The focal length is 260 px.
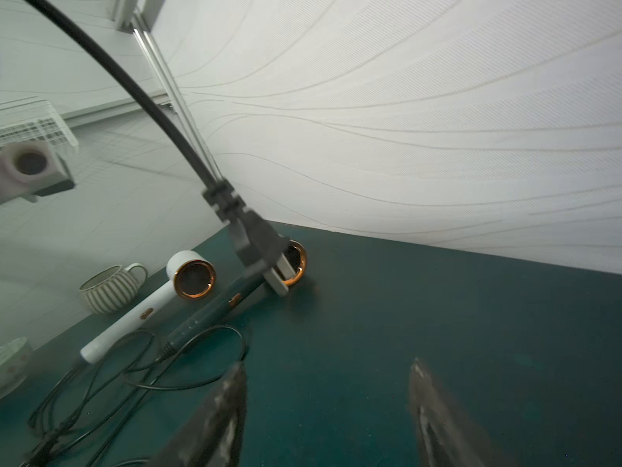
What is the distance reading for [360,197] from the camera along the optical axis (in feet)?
1.682

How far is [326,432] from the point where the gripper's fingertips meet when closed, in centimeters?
19.4

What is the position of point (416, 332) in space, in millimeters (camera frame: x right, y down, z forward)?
(122, 106, 297)

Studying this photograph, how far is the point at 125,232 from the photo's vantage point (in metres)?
0.750

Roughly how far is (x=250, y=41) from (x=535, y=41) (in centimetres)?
45.8

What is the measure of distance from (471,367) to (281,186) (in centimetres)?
55.1

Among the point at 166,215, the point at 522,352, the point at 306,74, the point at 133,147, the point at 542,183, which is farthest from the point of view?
the point at 166,215

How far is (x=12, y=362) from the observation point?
50.3cm

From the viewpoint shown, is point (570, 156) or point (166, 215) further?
point (166, 215)

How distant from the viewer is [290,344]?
1.150ft

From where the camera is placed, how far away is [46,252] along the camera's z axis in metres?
0.653

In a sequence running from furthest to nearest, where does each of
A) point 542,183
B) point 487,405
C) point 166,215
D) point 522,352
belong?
point 166,215, point 542,183, point 522,352, point 487,405

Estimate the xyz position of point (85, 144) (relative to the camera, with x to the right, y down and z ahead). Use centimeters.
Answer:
(-56.0, -20.8, 67.8)

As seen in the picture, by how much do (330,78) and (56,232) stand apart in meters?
0.722

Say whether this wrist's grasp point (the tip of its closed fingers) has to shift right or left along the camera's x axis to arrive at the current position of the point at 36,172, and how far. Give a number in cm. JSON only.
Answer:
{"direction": "left", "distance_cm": 26.2}

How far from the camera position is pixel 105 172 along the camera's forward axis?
0.710 metres

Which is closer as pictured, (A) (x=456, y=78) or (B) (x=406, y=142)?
(A) (x=456, y=78)

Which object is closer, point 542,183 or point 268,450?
point 268,450

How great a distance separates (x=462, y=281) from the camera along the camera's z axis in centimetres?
33.5

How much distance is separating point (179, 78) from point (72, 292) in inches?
23.69

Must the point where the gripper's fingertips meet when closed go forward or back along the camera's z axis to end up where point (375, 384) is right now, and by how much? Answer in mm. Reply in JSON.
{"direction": "forward", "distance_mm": 168}

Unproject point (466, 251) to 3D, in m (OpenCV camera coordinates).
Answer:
(0.244, 0.026, 0.398)

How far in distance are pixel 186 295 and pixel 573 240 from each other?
611 mm

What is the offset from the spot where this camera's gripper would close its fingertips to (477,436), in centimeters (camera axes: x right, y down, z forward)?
(3.5, -0.3, -3.4)

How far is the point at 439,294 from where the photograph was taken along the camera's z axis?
332 millimetres

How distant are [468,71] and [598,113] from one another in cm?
13.0

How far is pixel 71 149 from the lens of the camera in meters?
0.658
